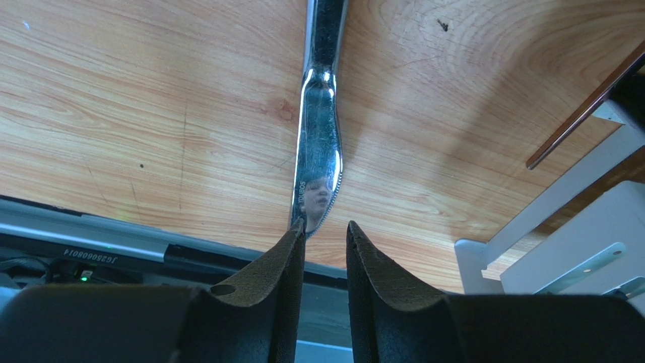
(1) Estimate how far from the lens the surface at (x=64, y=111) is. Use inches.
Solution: 5.6 inches
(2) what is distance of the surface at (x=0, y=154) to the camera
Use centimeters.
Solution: 16.6 centimeters
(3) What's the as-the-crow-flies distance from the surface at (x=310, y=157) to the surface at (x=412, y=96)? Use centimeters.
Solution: 5.1 centimeters
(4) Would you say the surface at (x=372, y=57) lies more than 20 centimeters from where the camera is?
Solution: no
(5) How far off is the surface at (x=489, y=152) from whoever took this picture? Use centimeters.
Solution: 14.4 centimeters
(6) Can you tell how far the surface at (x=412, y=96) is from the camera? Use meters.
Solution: 0.126 meters
